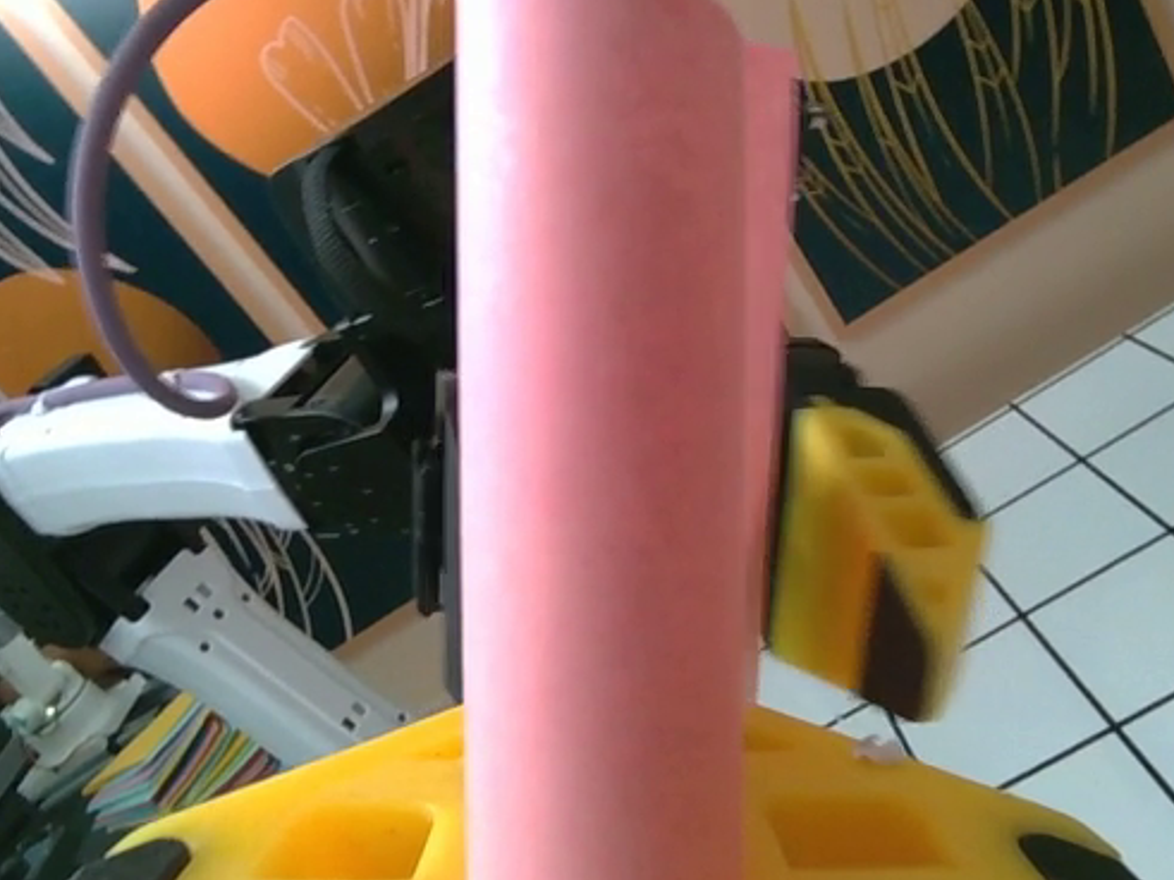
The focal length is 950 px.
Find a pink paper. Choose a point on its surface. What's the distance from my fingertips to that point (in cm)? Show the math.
Where the fingertips would meet: at (598, 741), depth ≈ 9.3 cm
Pink paper: at (603, 276), depth ≈ 5.3 cm
Ahead = object depth - fingertip depth = 5.3 - 9.3 = -4.0 cm
Right of the fingertips ≈ -0.1 cm
Down from the fingertips ≈ -4.1 cm
Total distance = √(ahead² + right² + down²) = √((-4.0)² + (-0.1)² + (-4.1)²) = 5.7 cm
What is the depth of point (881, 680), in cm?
16.4
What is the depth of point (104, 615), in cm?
46.2
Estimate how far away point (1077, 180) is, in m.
0.744
